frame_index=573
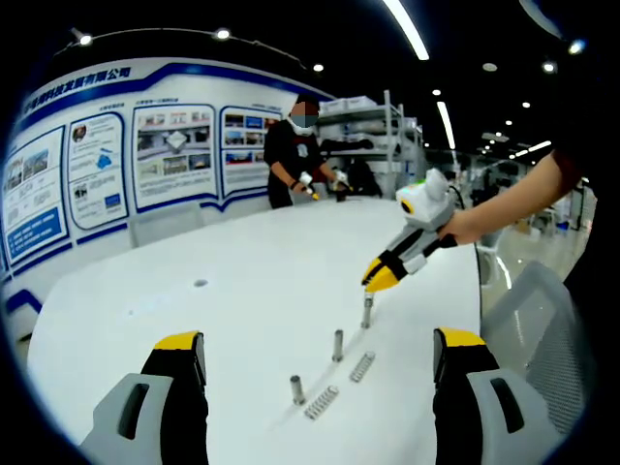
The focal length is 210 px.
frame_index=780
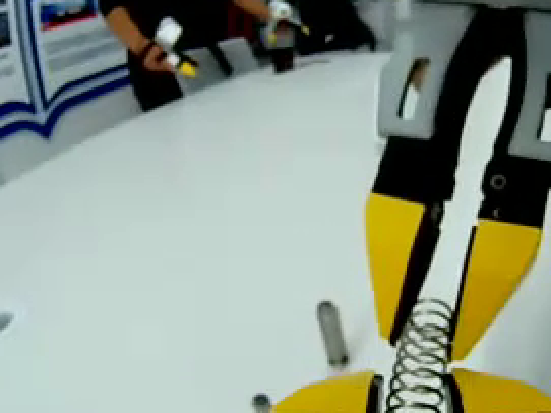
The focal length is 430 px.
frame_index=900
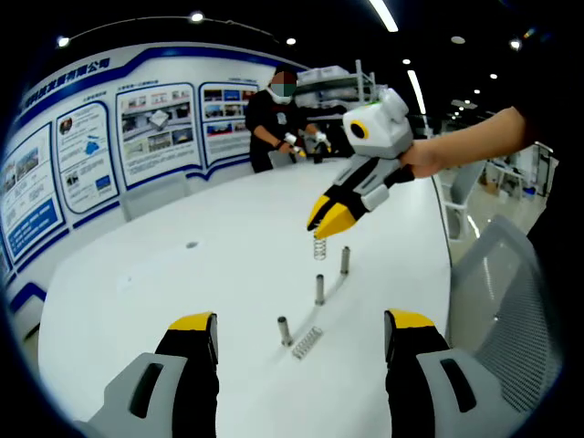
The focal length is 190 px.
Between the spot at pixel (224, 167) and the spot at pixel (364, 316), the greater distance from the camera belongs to the spot at pixel (224, 167).
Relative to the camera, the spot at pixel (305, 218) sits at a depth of 0.594 m.
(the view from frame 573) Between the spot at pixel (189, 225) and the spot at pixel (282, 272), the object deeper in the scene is the spot at pixel (189, 225).
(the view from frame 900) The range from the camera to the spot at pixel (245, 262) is 0.410 m.
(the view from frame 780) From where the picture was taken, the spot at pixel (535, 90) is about 0.120 m away.
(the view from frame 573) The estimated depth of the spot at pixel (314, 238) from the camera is 0.790 m.
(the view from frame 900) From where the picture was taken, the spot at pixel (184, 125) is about 1.714 m away.
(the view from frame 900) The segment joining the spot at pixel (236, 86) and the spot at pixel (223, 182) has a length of 1.361 m.
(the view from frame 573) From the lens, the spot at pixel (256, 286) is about 0.462 m away.
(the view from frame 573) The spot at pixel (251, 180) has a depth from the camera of 2.434 m.
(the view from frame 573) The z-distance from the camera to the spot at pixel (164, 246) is 0.727 m.
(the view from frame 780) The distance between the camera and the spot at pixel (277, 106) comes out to 1.064 m.
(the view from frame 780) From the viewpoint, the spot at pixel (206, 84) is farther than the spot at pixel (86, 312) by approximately 1.087 m.
